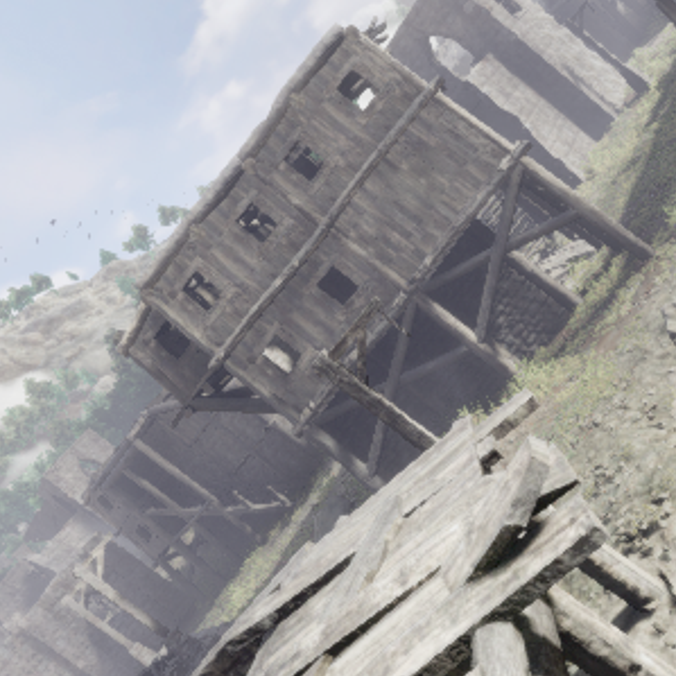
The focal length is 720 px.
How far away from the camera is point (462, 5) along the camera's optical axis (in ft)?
110

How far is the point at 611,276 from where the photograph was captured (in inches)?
773

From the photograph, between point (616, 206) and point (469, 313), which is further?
point (616, 206)

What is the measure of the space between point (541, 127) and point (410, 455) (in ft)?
58.3

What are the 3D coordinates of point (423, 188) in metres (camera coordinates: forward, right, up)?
(18.88, 2.35, 4.03)

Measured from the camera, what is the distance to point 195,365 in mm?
22684

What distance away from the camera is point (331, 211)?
19184mm

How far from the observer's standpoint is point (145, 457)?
45.2m

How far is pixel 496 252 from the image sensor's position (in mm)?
18878

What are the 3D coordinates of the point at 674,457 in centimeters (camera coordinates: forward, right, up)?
(1054, 509, -178)

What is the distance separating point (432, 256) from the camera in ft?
62.5

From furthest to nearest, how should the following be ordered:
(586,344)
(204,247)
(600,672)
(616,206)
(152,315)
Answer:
(616,206), (152,315), (204,247), (586,344), (600,672)

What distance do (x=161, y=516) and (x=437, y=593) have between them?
41962 mm

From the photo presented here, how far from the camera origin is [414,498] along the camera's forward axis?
23.9ft

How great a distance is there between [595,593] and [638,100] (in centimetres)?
3040

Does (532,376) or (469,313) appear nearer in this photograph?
(532,376)

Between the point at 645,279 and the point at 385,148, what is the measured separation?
7.50 m

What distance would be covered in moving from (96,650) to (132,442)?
1392 cm

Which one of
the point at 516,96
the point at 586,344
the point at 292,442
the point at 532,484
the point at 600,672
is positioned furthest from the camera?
the point at 292,442

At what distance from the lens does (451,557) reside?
17.7 ft

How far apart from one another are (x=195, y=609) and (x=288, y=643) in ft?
143

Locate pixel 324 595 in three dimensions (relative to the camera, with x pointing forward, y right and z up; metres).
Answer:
(7.09, -0.08, -2.37)
